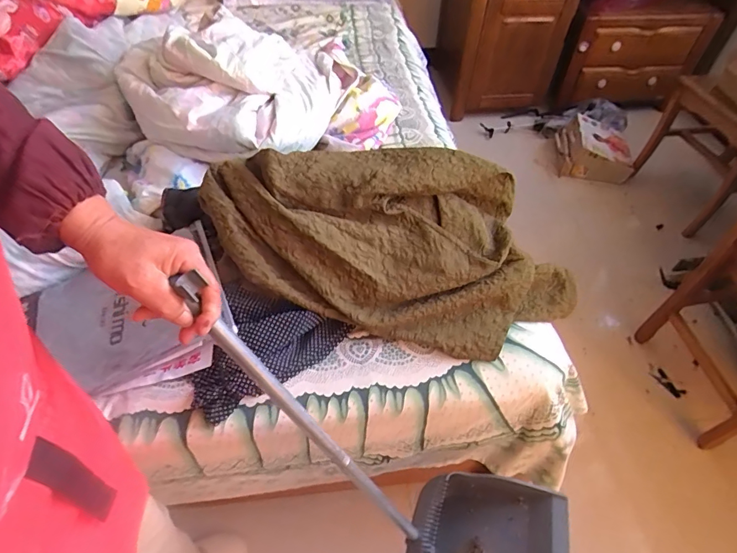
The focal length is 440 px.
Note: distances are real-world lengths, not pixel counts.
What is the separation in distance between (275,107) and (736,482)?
5.035ft

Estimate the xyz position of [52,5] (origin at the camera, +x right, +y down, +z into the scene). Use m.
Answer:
(-0.784, -0.672, 1.089)

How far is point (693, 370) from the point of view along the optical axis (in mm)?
1238

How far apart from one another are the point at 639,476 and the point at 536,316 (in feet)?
3.373

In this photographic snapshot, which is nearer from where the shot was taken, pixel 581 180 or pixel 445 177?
pixel 445 177

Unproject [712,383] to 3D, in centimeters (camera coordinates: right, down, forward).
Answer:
(92.7, 29.0, 119.1)

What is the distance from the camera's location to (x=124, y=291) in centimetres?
35.9

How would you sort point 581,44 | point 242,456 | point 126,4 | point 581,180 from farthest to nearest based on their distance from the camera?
point 581,44, point 581,180, point 126,4, point 242,456

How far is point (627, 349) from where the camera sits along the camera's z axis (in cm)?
134.9

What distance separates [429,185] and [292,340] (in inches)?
13.21

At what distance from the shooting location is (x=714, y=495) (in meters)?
1.248

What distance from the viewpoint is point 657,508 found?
4.527 feet

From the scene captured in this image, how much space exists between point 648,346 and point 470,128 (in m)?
1.160

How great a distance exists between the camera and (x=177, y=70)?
3.005ft

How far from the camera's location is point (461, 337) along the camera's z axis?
69.1 cm

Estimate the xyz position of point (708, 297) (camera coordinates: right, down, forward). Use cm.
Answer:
(93.1, 5.8, 121.3)

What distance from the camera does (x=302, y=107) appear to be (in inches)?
38.18

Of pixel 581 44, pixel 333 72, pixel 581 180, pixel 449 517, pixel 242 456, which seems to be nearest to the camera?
pixel 242 456

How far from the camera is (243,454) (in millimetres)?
677

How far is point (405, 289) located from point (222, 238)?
1.001 feet

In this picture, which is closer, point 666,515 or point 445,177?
point 445,177

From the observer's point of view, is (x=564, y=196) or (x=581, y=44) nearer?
(x=564, y=196)

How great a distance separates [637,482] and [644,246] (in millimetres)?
800
